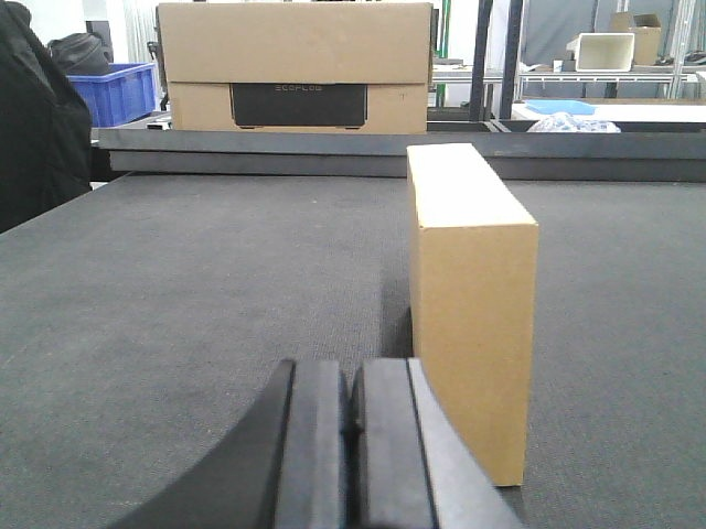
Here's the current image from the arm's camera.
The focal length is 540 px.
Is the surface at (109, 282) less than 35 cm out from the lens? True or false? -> False
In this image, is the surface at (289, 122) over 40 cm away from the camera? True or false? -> True
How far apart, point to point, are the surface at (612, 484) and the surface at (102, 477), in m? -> About 0.287 m.
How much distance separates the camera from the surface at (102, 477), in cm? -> It's 31.3 cm away.
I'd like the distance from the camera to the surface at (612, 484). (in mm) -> The surface at (612, 484) sits about 305 mm away.
